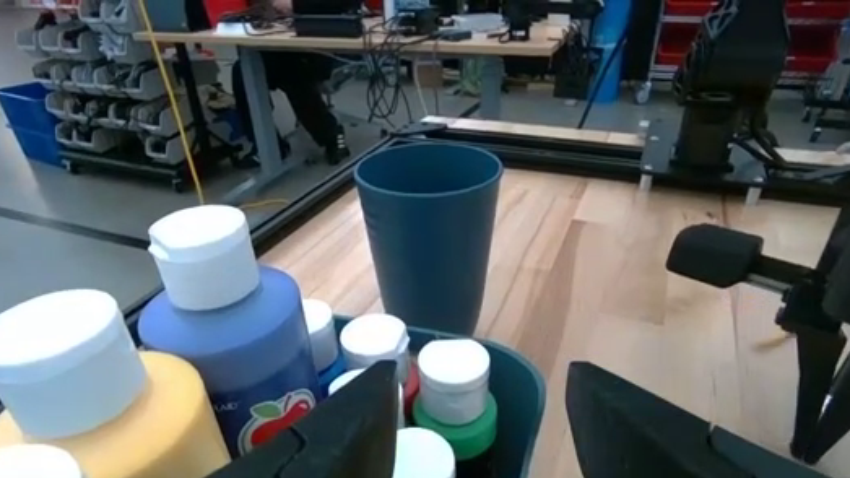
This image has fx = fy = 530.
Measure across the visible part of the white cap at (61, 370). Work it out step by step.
Actual size ≈ 3.2 cm
Endpoints: (31, 299), (86, 429)
Apparent size = √((86 - 31)² + (429 - 299)²) = 141 px
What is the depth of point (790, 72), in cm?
354.8
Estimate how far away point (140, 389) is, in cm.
12.4
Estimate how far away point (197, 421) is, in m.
0.129
